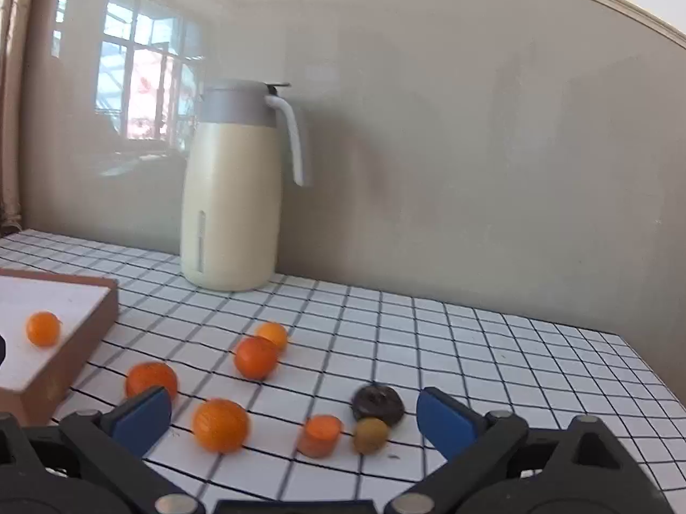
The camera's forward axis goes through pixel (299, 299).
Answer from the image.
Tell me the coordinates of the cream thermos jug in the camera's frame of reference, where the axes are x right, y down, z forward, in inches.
(-3.1, -5.2, 18.8)

